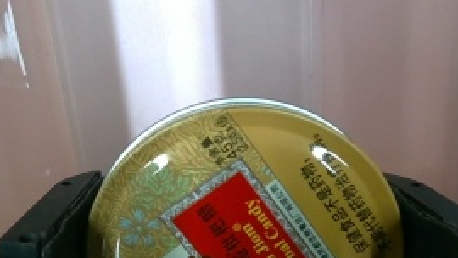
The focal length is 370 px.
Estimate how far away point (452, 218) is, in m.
0.066
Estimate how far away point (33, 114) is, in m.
0.213
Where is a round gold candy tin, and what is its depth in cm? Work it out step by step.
Position in the image: (245, 233)
Edges: (89, 235), (401, 235)
Size in pixels = 401 - 89 = 312 px
Real size ≈ 6.0 cm
Distance from the camera = focal length × real size / size in pixels = 370 × 6.0 / 312 = 7.1 cm
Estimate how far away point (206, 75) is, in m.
0.210
